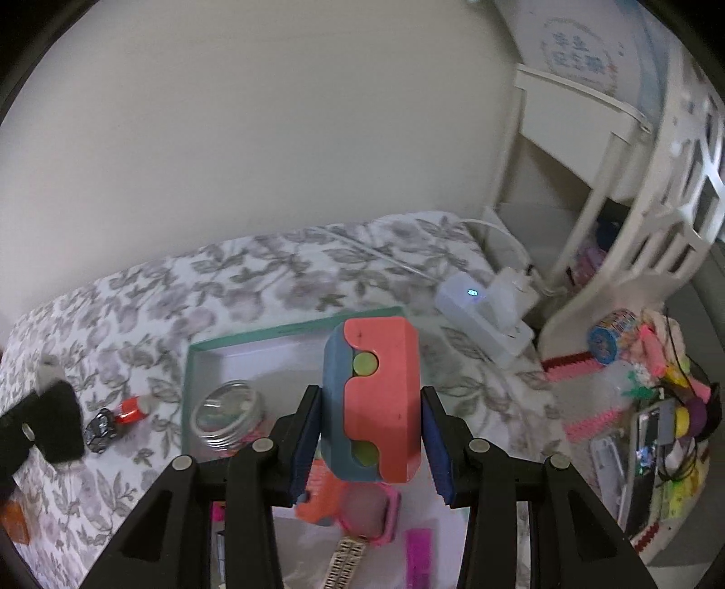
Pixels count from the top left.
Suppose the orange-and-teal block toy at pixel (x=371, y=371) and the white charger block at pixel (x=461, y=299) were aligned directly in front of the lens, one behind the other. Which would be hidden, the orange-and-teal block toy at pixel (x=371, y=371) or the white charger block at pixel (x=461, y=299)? the white charger block
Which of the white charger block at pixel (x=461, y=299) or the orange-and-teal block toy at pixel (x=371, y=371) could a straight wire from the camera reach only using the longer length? the white charger block
